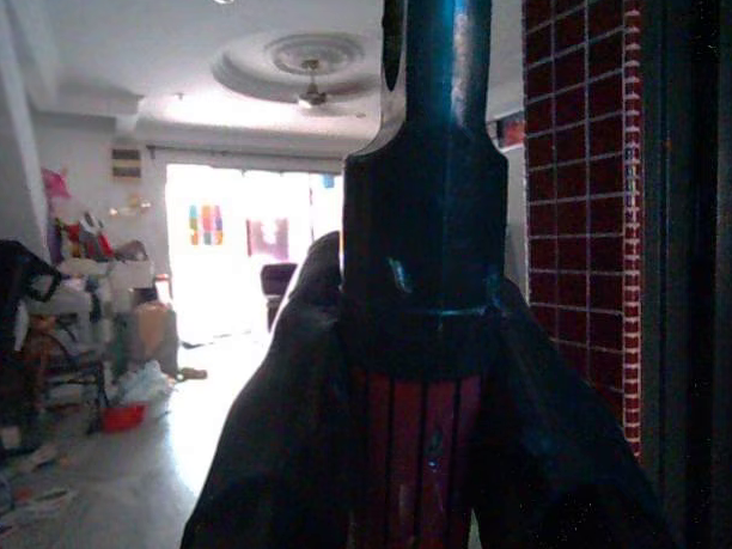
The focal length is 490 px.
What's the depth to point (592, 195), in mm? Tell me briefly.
In camera coordinates, point (592, 195) has a depth of 650 mm.
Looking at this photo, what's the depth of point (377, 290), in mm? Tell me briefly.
The z-distance from the camera to point (377, 290) is 62 mm.
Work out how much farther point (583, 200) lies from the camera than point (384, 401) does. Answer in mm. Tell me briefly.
The range offset of point (583, 200) beyond point (384, 401) is 598 mm.
